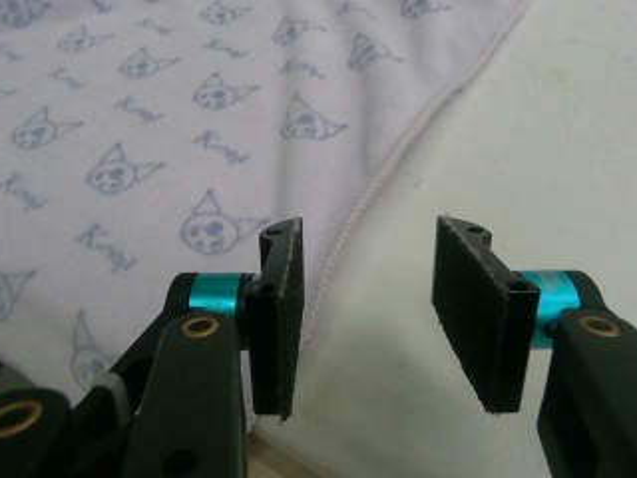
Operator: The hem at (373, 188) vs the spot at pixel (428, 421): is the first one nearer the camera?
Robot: No
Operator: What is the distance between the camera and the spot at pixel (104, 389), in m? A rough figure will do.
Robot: Estimated at 0.06 metres.
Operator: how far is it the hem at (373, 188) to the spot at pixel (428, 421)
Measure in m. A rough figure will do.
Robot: ~0.08 metres
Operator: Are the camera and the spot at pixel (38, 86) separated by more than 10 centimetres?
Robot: Yes
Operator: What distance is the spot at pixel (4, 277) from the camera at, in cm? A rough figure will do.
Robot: That's 15 centimetres.
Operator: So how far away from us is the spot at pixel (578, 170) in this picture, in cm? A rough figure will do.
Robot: I'd say 16 centimetres.
